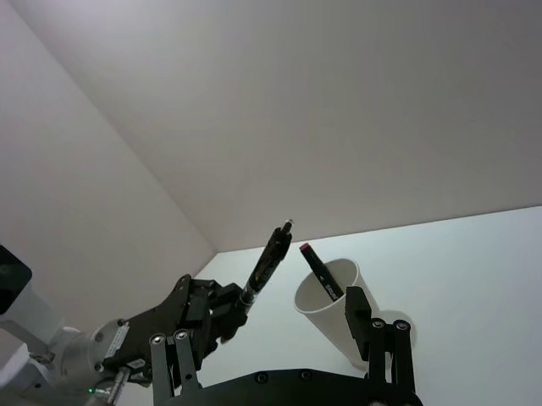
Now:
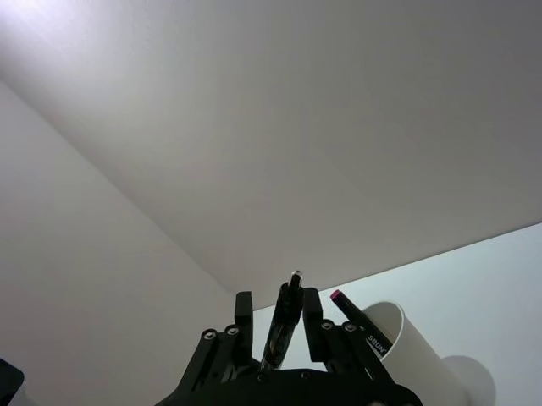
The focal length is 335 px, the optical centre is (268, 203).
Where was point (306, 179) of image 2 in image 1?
[293, 138]
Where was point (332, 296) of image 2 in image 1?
[301, 248]
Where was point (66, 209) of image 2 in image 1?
[48, 125]
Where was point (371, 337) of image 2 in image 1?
[327, 286]
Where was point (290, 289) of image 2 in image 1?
[282, 233]
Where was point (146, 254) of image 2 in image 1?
[126, 183]
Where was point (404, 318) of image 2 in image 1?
[358, 274]
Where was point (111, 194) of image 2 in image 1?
[95, 117]
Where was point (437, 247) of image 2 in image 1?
[398, 220]
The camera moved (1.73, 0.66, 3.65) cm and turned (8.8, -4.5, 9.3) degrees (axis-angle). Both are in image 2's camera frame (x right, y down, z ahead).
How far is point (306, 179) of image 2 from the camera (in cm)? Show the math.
In image 1: (293, 138)
Lens distortion: small
Corrected for the turn = (293, 138) rotated by (-8.8, 4.5, -9.3) degrees = (312, 184)
Shift in x = 312 - 306 = 6 px, too small to triangulate
Depth: about 58.7 cm
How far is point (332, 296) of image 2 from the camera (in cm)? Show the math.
In image 1: (301, 248)
Lens distortion: small
Corrected for the turn = (301, 248) rotated by (-8.8, 4.5, -9.3) degrees = (341, 294)
Shift in x = 341 - 332 = 9 px, too small to triangulate
Depth: about 37.6 cm
